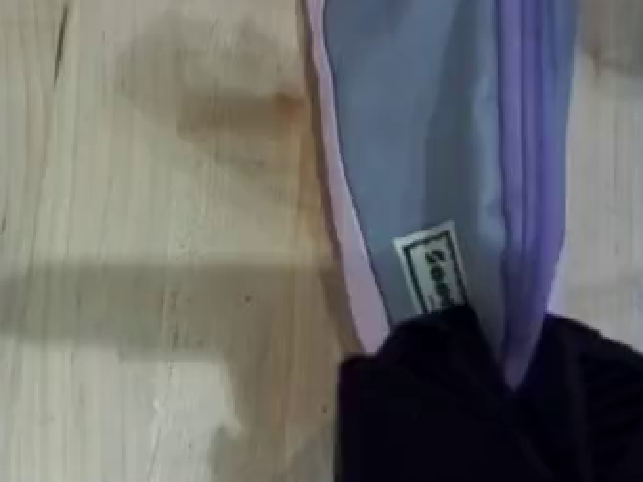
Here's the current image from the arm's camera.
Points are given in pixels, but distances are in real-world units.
est. distance point x=615, y=255 to point x=184, y=73: 182 mm
point x=297, y=368 z-depth: 252 mm
camera depth of point x=140, y=343: 245 mm
depth at point x=196, y=370: 246 mm
point x=615, y=255 z-depth: 278 mm
measured depth of point x=104, y=224: 250 mm
depth of point x=184, y=73: 263 mm
